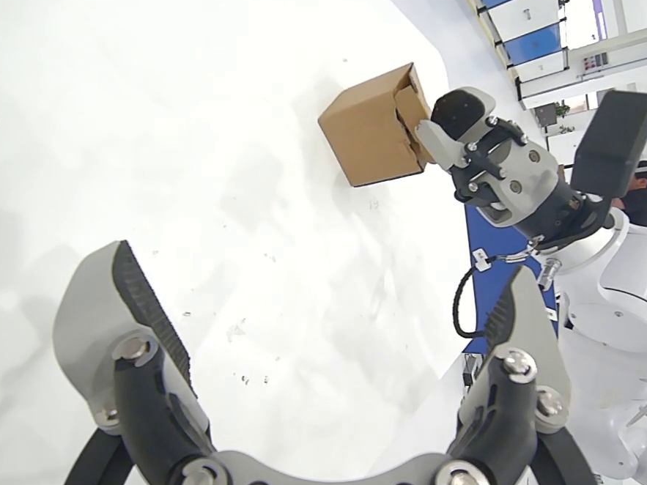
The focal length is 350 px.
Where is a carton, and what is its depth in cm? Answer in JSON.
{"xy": [367, 136], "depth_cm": 33.4}
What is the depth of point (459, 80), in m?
3.40
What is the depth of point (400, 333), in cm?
44.9
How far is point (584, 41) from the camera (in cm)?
470.3
